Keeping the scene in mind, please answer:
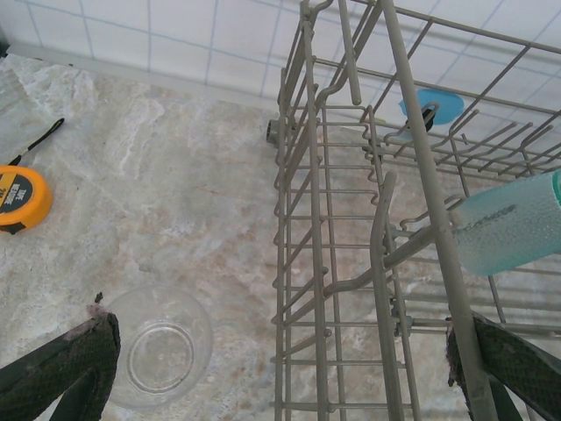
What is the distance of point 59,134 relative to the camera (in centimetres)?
35.3

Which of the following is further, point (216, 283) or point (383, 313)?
point (216, 283)

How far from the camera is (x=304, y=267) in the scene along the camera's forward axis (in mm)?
341

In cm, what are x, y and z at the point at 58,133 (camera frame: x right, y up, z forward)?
(-23.0, 8.1, 35.4)

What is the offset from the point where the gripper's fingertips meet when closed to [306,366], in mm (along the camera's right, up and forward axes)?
(22, -100, 201)

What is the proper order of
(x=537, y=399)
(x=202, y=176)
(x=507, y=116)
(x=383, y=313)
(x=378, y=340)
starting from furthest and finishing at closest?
1. (x=507, y=116)
2. (x=202, y=176)
3. (x=378, y=340)
4. (x=383, y=313)
5. (x=537, y=399)

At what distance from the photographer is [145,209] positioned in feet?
1.096

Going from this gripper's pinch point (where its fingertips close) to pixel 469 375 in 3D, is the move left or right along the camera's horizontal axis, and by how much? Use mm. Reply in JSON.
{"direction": "right", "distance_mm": 46}

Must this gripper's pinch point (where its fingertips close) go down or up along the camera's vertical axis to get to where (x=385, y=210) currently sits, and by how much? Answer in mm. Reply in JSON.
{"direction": "up", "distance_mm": 33}

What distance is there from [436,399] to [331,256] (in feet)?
0.521

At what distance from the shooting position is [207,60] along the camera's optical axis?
1.421 ft

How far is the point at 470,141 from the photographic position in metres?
0.466

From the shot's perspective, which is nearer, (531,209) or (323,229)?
(531,209)

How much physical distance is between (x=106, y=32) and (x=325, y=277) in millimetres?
382

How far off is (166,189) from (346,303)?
0.213m

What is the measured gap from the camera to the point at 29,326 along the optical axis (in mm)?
265

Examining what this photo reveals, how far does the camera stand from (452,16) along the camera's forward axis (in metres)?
0.368

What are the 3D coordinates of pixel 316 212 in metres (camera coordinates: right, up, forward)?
(0.019, 0.000, 0.181)

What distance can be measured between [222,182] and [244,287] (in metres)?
0.116

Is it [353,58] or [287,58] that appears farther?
[287,58]

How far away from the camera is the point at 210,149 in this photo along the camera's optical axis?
387 millimetres

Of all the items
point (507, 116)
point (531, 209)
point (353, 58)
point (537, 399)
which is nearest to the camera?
point (537, 399)

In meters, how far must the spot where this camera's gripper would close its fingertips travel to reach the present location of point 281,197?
0.185

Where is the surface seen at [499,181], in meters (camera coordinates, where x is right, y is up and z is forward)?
(0.299, 0.041, 0.463)

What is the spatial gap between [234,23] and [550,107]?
0.430 m

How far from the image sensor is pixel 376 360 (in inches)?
12.30

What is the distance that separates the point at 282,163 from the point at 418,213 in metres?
0.205
